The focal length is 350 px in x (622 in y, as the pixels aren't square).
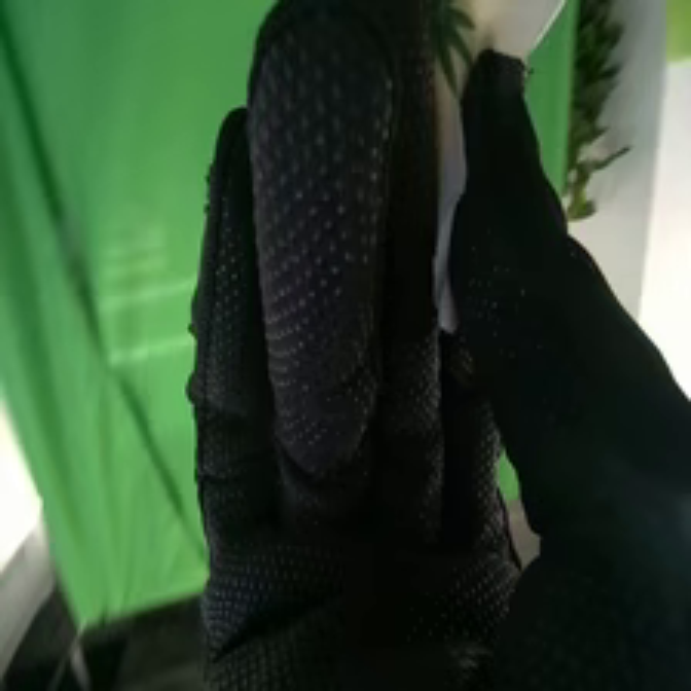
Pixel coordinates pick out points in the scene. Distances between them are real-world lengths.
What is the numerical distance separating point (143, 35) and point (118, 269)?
0.399m

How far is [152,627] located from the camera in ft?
7.883

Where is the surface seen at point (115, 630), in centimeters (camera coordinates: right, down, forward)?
(-166.3, 115.3, 246.0)

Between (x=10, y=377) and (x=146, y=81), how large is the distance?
0.685m

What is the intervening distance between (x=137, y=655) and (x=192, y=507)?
1.571 meters

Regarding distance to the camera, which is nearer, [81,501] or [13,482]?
[81,501]

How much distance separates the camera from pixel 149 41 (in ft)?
3.231

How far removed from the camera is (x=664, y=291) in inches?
91.60

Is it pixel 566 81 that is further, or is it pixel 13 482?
pixel 13 482

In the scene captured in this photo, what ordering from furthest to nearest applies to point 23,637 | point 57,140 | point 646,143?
point 23,637, point 646,143, point 57,140

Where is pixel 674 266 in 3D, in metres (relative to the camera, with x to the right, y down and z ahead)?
(2.128, -0.282, 2.264)

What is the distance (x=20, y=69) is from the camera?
960 mm

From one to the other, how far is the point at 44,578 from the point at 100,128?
320.4 centimetres

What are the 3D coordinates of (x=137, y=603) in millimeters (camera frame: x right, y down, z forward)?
(-805, 556, 1314)

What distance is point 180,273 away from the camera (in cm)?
111.0

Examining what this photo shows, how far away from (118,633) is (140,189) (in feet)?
7.287

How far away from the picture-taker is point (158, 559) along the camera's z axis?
1.300m

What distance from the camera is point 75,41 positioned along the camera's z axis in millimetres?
962

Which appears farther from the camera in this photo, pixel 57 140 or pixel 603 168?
pixel 603 168

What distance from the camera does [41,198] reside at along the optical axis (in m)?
1.021

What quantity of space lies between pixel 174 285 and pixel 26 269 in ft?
1.403

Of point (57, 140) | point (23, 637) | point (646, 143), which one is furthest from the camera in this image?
point (23, 637)

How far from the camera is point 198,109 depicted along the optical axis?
3.403ft
